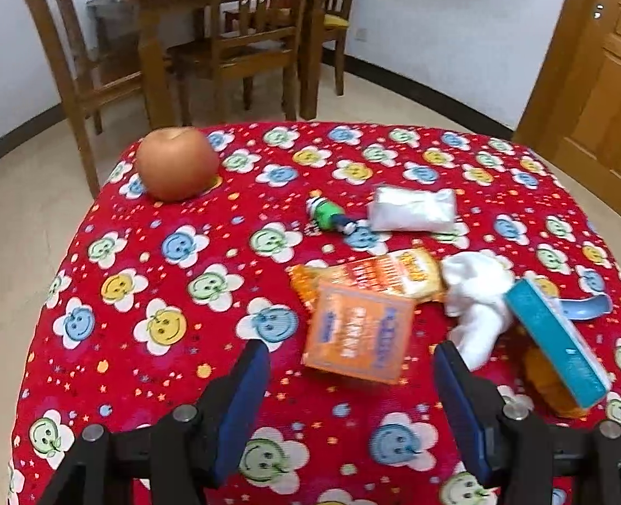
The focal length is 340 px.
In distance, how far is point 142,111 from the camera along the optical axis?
1.65 m

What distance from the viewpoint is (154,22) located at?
77.5cm

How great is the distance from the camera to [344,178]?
31.5 centimetres

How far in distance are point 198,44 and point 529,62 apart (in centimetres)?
145.3

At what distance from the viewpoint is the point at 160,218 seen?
10.75 inches

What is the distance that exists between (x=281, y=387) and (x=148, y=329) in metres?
0.10

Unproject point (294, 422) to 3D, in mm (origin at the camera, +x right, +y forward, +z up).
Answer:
(-11, 170, -93)

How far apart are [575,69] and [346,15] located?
1184 mm

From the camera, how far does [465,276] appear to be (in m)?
0.20

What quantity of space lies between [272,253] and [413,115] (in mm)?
1681

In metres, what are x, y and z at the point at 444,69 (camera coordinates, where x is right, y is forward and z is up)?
(0.687, 1.528, 1.000)

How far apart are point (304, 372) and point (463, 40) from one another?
5.914ft

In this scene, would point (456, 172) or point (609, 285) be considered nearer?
point (609, 285)

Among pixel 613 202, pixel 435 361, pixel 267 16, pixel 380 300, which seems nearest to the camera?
pixel 435 361

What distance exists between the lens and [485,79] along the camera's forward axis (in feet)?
4.53

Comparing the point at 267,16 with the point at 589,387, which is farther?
the point at 267,16

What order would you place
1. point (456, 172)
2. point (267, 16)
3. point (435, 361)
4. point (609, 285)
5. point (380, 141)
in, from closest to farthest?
1. point (435, 361)
2. point (609, 285)
3. point (456, 172)
4. point (380, 141)
5. point (267, 16)

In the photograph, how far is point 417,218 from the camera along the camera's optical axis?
0.25 m

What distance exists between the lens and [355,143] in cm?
35.8

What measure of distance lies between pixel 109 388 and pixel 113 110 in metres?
2.08

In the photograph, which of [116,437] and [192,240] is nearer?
[116,437]

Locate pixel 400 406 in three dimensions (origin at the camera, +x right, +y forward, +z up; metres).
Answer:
(0.050, 0.175, -0.089)

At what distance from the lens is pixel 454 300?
0.20 m
